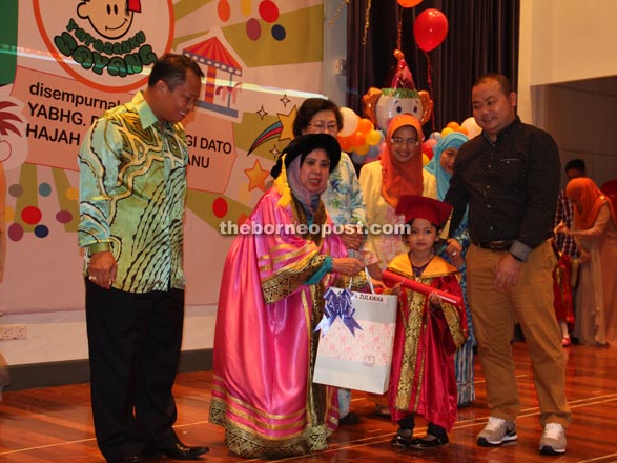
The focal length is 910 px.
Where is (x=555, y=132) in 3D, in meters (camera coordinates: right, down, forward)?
(2.47, -0.99, 9.07)

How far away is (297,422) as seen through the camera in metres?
3.75

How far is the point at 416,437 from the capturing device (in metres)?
4.07

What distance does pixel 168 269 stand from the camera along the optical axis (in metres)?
3.50

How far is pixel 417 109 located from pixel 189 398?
243cm

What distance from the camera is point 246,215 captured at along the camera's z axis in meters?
6.75

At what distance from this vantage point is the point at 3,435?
414 cm

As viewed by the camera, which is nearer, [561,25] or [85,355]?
[85,355]

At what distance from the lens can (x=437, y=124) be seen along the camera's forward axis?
7.59 meters

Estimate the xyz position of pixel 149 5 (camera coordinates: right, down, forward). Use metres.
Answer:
(-1.06, -1.50, 6.05)

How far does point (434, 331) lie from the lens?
13.2 feet

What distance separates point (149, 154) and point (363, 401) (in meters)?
2.33

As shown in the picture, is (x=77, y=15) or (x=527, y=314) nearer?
(x=527, y=314)

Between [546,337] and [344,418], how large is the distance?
3.81ft

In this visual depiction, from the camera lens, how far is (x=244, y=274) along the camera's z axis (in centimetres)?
386

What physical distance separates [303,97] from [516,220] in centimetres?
338

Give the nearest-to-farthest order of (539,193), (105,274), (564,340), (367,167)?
1. (105,274)
2. (539,193)
3. (367,167)
4. (564,340)

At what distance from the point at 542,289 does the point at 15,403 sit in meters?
2.92

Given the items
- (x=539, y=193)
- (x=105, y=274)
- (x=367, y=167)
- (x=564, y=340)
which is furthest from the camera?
(x=564, y=340)

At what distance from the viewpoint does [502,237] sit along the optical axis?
3921mm

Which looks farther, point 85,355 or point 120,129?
point 85,355

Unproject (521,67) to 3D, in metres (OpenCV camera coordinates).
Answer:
(2.07, -1.58, 8.79)

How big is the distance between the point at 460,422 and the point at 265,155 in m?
2.92
